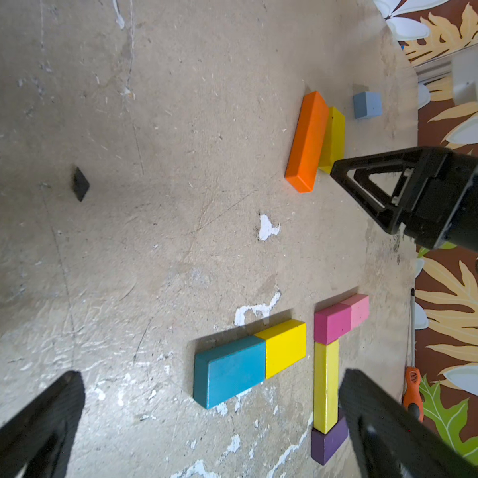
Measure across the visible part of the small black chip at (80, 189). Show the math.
Physical size ~ 1.4 cm
Edges: (80, 170), (80, 201)
Size in pixels = 201 - 170 = 31 px
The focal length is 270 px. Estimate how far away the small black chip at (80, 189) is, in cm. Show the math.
Depth = focal length * physical size / size in pixels = 270 * 1.4 / 31 = 12.2 cm
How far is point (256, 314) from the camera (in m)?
0.225
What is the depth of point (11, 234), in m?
0.114
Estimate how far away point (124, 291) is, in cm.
14.8
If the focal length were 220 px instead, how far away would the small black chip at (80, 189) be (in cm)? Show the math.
Depth = focal length * physical size / size in pixels = 220 * 1.4 / 31 = 9.9 cm
